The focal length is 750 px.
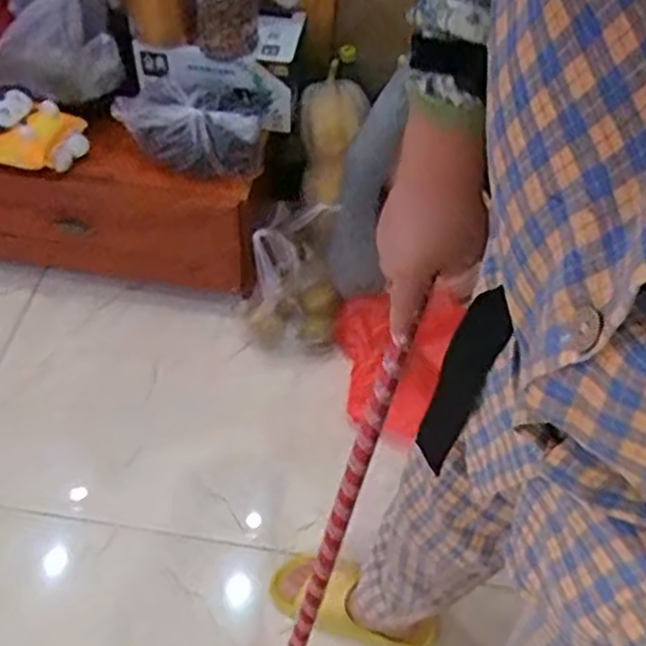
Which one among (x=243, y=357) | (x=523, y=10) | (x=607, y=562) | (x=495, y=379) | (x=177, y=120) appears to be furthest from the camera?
(x=243, y=357)

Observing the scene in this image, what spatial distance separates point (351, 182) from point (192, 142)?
0.990 ft

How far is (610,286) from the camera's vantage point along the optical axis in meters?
0.256

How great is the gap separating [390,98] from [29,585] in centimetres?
101.5

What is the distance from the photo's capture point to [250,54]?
1274 millimetres

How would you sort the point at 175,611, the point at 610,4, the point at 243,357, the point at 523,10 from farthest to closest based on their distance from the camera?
the point at 243,357, the point at 175,611, the point at 523,10, the point at 610,4

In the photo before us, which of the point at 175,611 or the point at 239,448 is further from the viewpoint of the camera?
the point at 239,448

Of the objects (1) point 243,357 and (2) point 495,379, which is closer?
(2) point 495,379

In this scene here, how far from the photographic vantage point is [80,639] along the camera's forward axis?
1.082 meters

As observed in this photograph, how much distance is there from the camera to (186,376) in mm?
1363

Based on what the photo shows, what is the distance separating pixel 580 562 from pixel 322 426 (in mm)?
938

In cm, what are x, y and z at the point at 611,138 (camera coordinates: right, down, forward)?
(9.6, -6.1, 25.3)

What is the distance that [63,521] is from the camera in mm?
1190

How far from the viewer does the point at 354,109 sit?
1.438 m

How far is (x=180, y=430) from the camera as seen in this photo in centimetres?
130.4

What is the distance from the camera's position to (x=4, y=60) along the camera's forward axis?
1185 millimetres

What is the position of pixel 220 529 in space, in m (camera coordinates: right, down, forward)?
(-0.166, 0.334, 1.199)

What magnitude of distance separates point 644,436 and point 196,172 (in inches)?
42.60

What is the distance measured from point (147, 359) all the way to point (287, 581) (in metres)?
0.491

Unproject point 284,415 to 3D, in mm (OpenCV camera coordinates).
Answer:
(-69, 166, 1332)

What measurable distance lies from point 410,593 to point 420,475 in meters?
0.244

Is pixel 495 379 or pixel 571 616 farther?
pixel 495 379

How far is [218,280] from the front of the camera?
1.449 m
